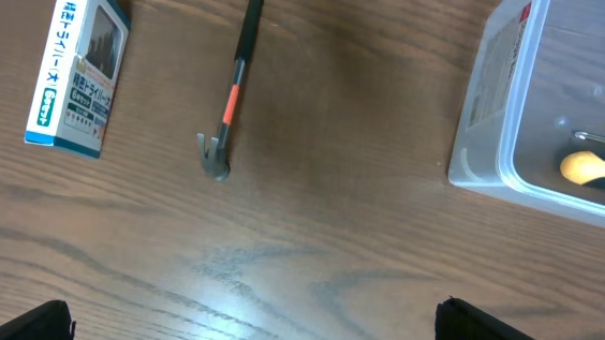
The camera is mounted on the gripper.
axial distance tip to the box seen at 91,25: 22 centimetres
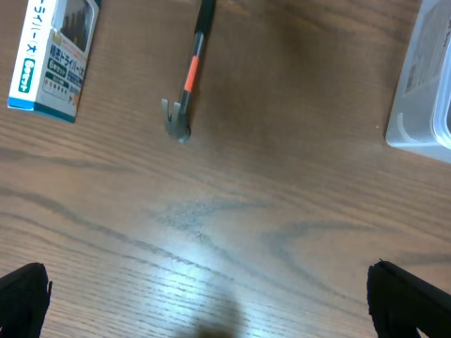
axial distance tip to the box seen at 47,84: 18 centimetres
